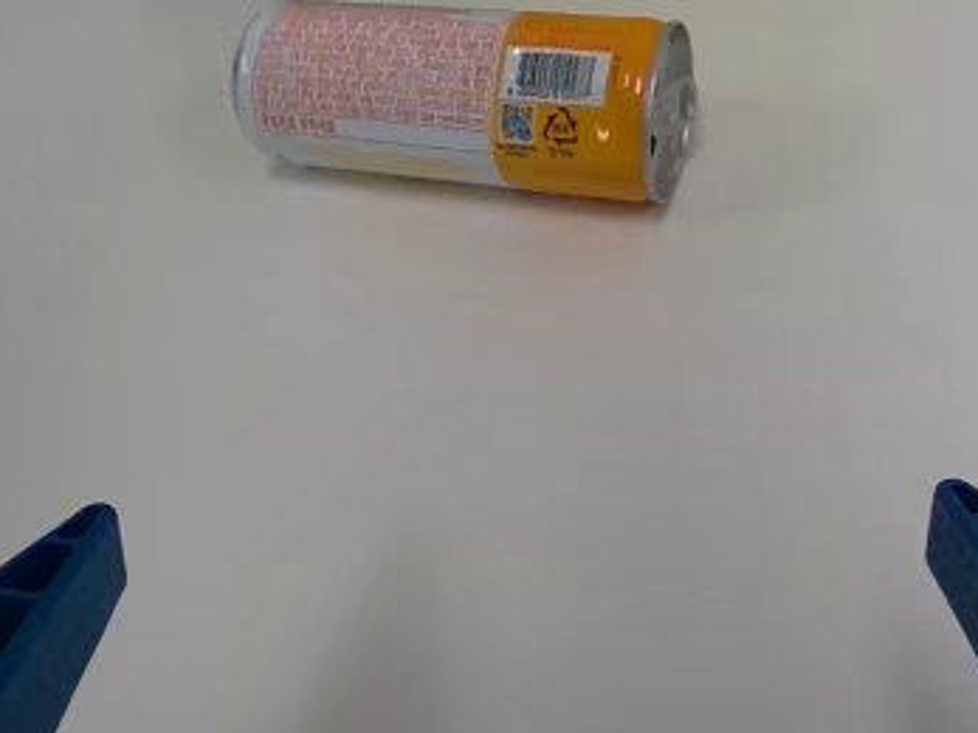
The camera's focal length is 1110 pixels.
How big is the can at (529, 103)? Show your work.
Physical size ≈ 13.9 cm
Edge pixels: (236, 89), (695, 112)
Apparent size = √((695 − 236)² + (112 − 89)²) = 460 px
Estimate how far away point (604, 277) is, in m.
0.31
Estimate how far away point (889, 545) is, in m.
0.23
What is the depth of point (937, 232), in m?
0.30
